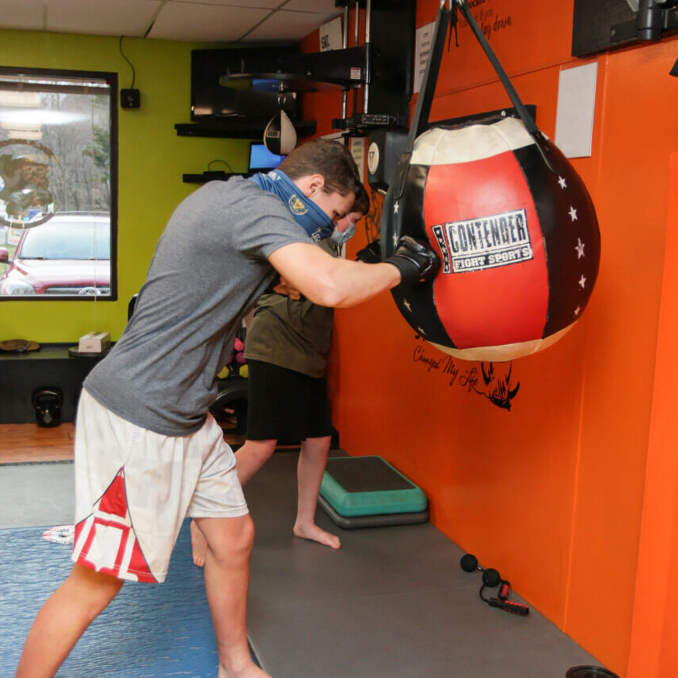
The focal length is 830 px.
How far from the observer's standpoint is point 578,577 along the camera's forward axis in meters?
2.62

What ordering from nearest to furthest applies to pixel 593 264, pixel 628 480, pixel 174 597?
pixel 593 264 < pixel 628 480 < pixel 174 597

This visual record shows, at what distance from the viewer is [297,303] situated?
3.41 meters

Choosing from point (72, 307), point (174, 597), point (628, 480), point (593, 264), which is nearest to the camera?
point (593, 264)

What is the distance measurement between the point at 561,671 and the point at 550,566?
15.1 inches

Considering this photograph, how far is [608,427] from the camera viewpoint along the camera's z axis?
2.47 metres

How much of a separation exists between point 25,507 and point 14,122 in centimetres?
307

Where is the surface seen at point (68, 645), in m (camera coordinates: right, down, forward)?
(-0.66, 0.75, 2.00)

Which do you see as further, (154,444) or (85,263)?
(85,263)

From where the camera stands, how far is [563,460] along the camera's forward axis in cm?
267

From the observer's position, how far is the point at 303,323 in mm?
3324

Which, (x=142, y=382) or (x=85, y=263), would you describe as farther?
(x=85, y=263)

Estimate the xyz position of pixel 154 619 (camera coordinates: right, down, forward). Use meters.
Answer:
(-0.61, 0.92, 2.71)

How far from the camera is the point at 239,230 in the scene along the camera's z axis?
190cm

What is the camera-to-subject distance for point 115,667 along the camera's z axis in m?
2.41

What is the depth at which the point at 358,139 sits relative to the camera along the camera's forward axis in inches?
178

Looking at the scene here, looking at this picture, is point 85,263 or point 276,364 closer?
point 276,364

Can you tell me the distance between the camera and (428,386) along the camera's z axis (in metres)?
3.66

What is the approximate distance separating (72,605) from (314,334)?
1.59 meters

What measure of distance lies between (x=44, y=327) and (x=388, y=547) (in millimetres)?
3464

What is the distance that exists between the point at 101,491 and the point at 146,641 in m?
0.80

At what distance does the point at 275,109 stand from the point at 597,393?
3332 millimetres

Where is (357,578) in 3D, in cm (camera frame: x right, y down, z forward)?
(7, 89, 307)
